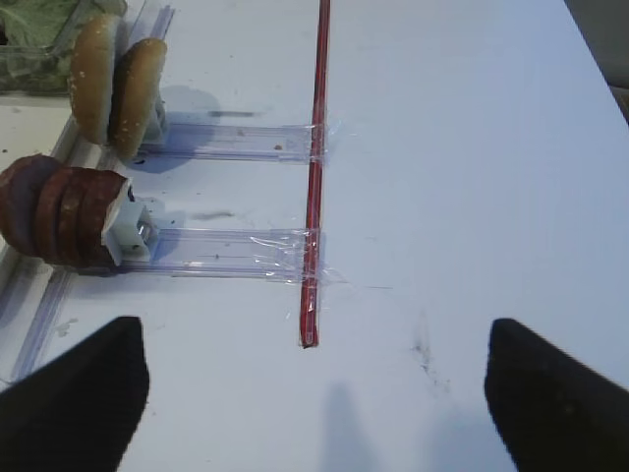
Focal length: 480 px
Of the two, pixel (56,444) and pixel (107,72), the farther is pixel (107,72).
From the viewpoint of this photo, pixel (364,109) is 42.9 centimeters away.
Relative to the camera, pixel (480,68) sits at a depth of 46.6 centimeters.
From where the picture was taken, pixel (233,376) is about 28.7 centimeters away.
